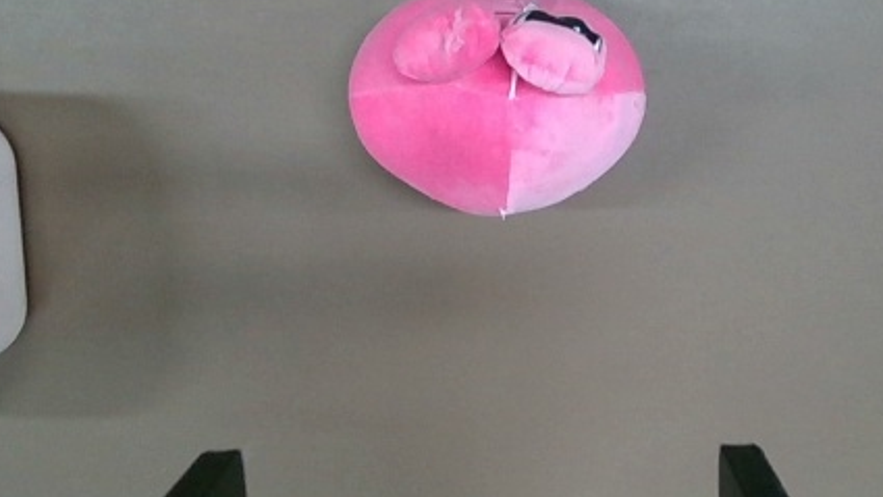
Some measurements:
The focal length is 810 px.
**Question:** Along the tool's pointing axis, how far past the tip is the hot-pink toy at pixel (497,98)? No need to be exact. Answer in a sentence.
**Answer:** Along the gripper's pointing direction, the hot-pink toy at pixel (497,98) lies ahead of the fingertips by 29 cm.

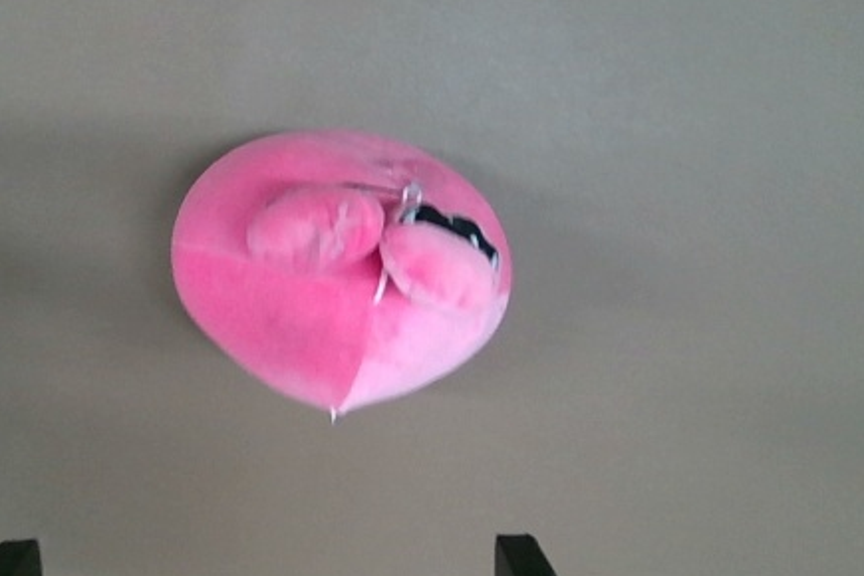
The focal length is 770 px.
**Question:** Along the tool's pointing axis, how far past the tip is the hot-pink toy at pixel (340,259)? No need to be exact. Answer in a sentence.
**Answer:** Along the gripper's pointing direction, the hot-pink toy at pixel (340,259) lies ahead of the fingertips by 17 cm.

